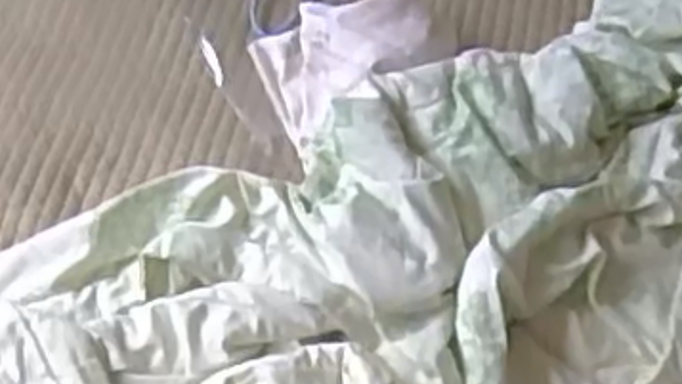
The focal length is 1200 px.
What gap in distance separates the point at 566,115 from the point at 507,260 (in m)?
0.188

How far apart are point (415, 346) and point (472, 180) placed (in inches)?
6.80

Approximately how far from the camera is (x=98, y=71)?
1175 mm

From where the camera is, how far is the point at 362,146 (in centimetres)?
109.0

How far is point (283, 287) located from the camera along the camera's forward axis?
102.5 centimetres

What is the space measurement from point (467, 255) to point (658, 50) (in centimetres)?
33.2

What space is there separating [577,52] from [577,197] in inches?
6.42

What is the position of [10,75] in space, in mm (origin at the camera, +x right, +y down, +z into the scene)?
(-324, -114, 1149)

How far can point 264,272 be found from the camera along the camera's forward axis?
103.2cm

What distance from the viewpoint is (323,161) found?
1.095 m

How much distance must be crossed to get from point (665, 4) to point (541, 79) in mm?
179

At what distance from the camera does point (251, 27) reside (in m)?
1.229

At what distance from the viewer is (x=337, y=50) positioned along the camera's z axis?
118.4cm

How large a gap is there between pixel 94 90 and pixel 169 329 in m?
0.287

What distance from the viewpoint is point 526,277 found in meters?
1.094

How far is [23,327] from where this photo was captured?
0.966 meters

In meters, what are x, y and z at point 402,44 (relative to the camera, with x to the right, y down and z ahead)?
(0.060, -0.144, 1.178)

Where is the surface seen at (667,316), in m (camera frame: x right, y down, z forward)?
(0.290, 0.110, 1.116)
